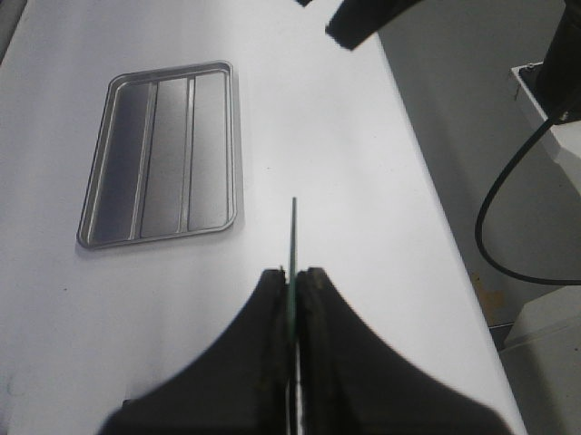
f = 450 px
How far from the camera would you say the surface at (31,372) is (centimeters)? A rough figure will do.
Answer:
Maybe 33 centimeters.
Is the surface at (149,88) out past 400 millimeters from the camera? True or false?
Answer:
True.
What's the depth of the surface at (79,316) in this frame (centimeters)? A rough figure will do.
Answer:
Somewhere near 35 centimeters.
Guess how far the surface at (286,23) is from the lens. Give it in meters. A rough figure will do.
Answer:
About 0.56 meters from the camera.
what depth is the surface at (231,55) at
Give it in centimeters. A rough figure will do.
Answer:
Around 53 centimeters.
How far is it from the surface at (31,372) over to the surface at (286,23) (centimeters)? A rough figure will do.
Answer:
Approximately 45 centimeters.
